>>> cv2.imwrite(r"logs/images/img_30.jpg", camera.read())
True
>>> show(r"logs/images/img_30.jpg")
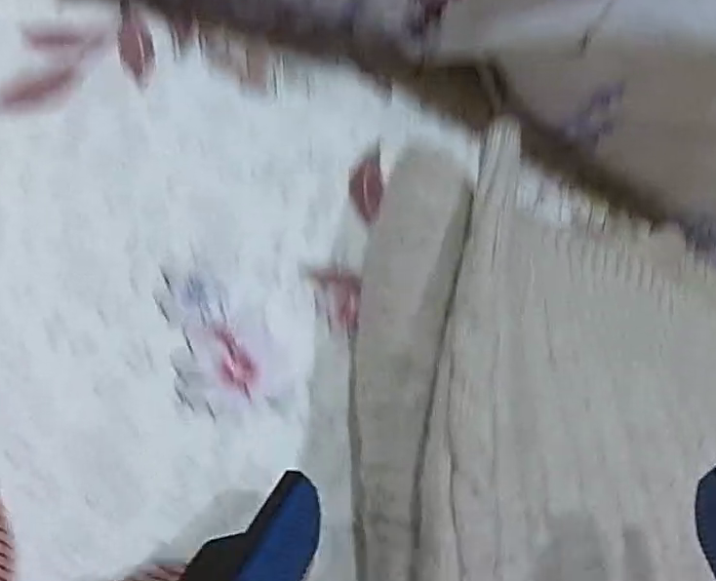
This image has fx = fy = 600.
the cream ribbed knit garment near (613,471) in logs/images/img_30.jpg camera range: 170 mm
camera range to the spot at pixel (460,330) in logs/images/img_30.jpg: 174 mm
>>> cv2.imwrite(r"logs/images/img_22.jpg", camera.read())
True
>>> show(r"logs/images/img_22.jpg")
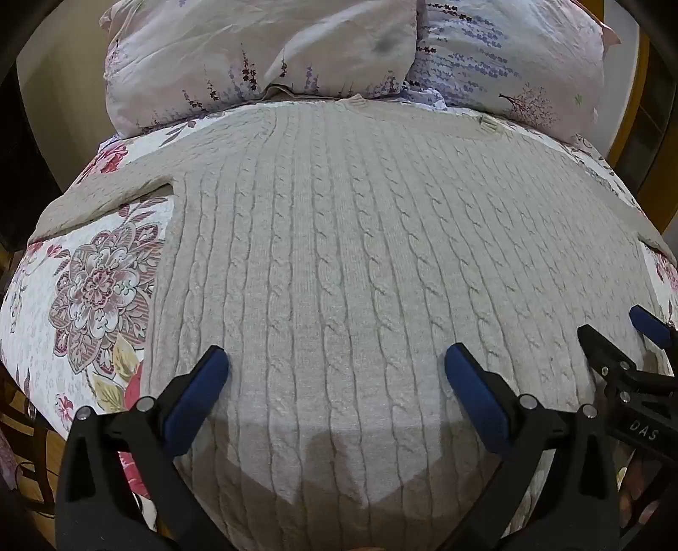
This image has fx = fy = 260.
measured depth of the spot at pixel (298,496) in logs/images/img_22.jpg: 76 mm
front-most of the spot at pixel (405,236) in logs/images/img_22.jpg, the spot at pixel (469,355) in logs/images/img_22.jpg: The spot at pixel (469,355) in logs/images/img_22.jpg
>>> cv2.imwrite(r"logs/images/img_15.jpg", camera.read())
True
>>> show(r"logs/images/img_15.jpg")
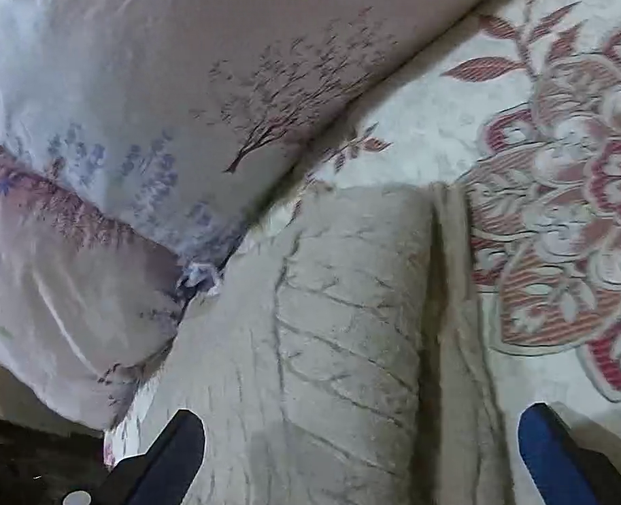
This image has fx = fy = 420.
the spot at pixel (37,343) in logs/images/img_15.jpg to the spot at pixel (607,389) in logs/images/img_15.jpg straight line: 561 mm
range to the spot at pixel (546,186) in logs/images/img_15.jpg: 119 mm
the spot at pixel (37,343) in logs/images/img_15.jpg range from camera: 440 mm
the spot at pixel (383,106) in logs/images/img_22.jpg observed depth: 284 mm
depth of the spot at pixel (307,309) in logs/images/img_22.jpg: 124 mm
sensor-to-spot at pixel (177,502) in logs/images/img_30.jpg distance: 122 mm
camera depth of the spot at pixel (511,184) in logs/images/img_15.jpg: 132 mm
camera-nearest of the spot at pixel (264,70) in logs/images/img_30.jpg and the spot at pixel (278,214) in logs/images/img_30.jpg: The spot at pixel (278,214) in logs/images/img_30.jpg
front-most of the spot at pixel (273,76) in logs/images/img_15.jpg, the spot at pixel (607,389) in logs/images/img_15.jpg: The spot at pixel (607,389) in logs/images/img_15.jpg
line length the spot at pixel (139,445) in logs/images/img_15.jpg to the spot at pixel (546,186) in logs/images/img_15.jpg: 493 mm
